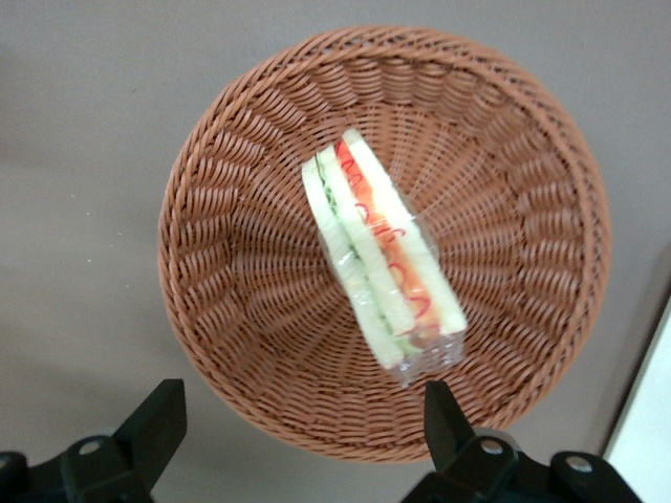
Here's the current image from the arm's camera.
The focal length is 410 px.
lens-to-point at (306, 443) distance (centimeters): 29
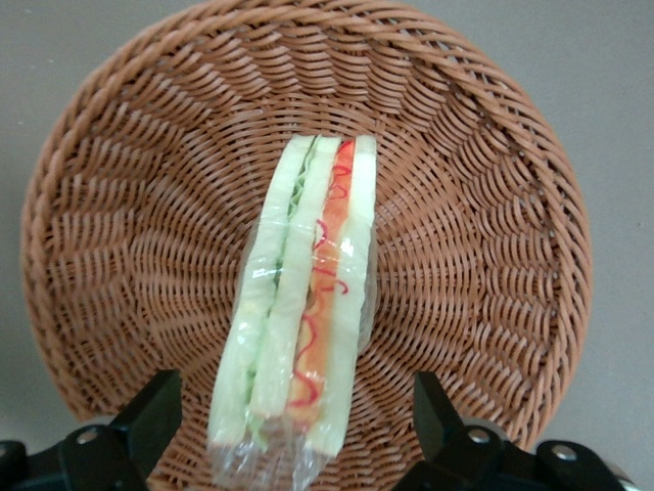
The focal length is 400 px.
lens-to-point at (358, 63) distance (centimeters): 19
